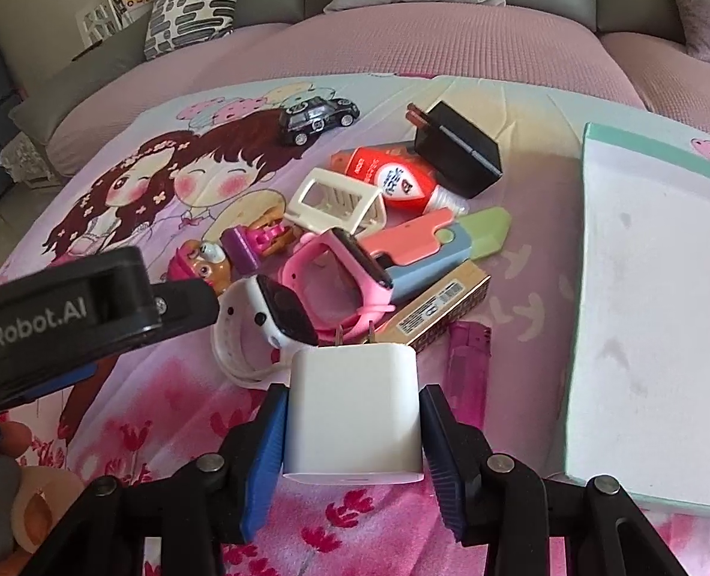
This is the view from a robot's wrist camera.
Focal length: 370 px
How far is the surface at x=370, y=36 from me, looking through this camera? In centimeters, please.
roughly 49.5 centimeters

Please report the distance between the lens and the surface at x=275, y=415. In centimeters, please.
roughly 9.9 centimeters

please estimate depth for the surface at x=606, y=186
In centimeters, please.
roughly 20.3 centimeters

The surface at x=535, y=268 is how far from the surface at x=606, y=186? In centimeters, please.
roughly 9.6 centimeters

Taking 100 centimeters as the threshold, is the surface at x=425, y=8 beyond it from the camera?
no

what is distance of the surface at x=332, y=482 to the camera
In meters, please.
roughly 0.105 meters

